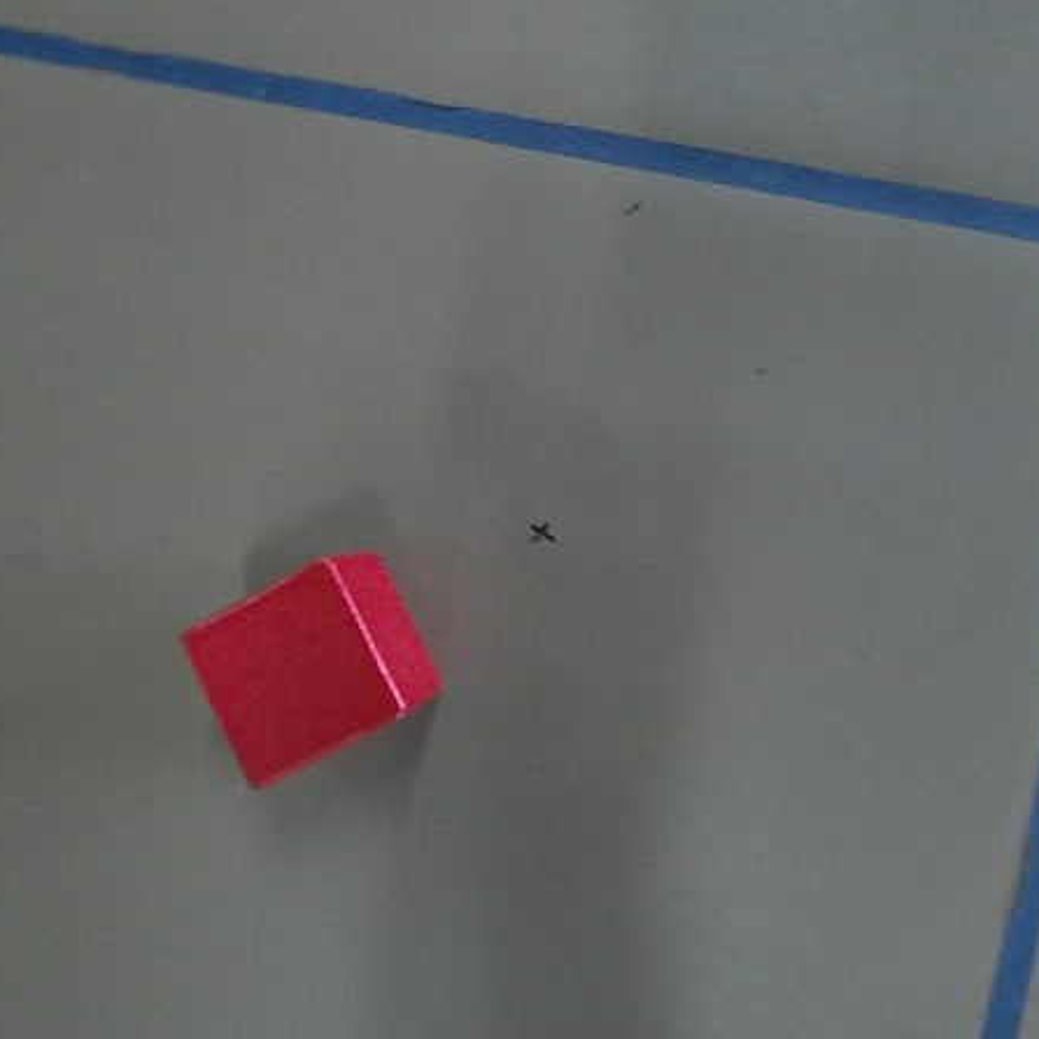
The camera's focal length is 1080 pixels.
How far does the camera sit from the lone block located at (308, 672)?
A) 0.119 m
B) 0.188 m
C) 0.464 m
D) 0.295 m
D) 0.295 m
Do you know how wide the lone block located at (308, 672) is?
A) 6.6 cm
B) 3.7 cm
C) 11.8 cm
A) 6.6 cm
